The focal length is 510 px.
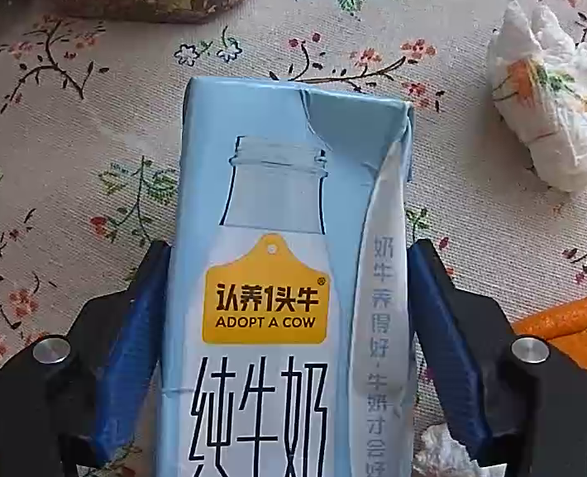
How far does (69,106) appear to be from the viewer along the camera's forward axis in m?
0.165

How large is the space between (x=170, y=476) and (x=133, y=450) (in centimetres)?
6.1

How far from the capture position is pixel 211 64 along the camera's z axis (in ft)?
0.543

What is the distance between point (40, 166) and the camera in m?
0.161

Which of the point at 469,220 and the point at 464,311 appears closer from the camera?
the point at 464,311

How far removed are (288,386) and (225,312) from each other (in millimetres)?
19

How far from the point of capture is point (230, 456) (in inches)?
3.73

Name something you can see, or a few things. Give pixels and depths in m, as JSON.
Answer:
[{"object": "pale blue milk carton", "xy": [279, 331], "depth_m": 0.100}]

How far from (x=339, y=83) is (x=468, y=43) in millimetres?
50

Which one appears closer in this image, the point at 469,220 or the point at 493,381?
the point at 493,381

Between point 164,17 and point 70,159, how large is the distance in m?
0.061

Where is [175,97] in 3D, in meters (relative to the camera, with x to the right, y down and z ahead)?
(-0.040, -0.046, 0.163)

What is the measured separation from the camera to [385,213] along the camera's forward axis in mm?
106

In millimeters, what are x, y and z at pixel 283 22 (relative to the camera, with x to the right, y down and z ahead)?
(-3, -76, 169)

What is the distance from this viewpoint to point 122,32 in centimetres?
16.9

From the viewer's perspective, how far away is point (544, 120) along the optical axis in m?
0.133

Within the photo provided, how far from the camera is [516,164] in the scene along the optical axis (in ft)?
0.501

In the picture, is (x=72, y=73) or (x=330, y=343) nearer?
(x=330, y=343)
